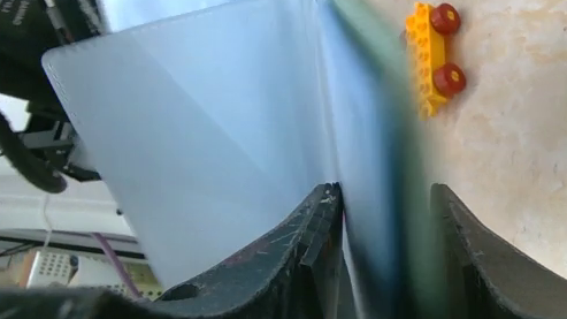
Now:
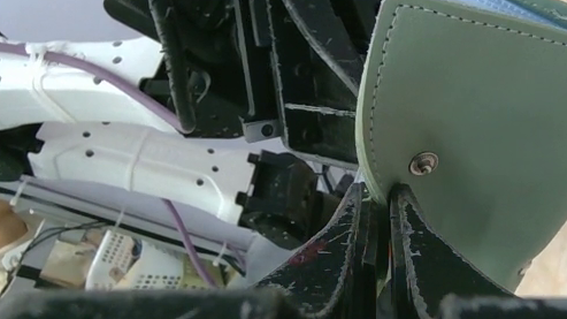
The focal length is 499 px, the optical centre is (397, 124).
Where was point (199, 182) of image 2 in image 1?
[119, 212]
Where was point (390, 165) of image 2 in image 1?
moved
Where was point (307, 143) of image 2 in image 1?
moved
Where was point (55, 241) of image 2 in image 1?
out of view
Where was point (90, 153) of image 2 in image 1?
out of view
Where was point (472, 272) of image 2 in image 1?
on the gripper
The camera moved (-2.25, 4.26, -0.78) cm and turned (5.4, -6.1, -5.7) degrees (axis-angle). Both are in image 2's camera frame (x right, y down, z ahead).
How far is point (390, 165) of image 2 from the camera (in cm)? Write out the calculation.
Same point in image 1: it moved, so can't triangulate
Estimated depth ≈ 13.3 cm
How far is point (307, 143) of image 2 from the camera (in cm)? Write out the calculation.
Same point in image 1: it moved, so can't triangulate
Estimated depth ≈ 22.6 cm
